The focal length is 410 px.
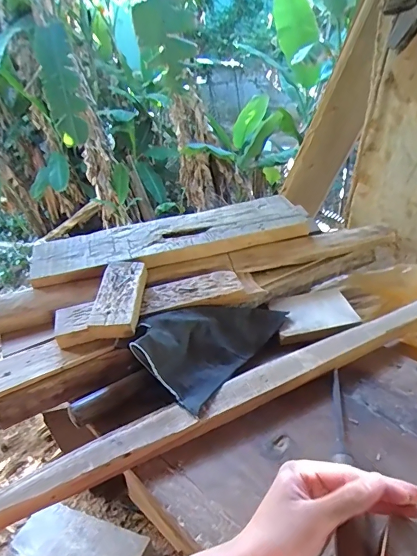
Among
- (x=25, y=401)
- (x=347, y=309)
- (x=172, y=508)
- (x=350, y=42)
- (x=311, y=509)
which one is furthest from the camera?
(x=350, y=42)

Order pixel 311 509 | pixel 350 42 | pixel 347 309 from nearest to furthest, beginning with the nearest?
pixel 311 509 → pixel 347 309 → pixel 350 42

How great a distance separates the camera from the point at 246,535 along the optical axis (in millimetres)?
324

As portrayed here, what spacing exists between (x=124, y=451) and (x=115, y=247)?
1.084 feet

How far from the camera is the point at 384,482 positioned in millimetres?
319

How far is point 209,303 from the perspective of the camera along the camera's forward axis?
590 mm

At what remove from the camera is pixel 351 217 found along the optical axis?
79.4 cm

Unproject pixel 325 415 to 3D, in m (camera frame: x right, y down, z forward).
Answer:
(0.137, 0.162, 0.474)

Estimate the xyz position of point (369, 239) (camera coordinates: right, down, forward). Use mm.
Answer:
(273, -65, 686)

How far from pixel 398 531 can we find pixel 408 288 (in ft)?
1.61

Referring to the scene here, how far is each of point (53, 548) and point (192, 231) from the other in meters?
0.96

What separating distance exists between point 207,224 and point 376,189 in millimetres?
316

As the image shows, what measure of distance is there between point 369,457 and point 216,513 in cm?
17.2

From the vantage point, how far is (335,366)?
52.5cm

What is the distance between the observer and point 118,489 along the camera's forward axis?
1252 millimetres

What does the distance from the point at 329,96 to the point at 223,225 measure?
34.7 cm

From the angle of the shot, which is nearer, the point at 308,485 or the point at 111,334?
the point at 308,485

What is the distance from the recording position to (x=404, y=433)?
1.491 feet

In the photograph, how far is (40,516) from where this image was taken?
117.1cm

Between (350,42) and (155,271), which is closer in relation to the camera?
(155,271)

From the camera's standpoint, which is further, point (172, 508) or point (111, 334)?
point (111, 334)

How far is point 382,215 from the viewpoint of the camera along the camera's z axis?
2.434ft

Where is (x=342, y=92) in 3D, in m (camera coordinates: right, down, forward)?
(0.260, -0.361, 0.788)
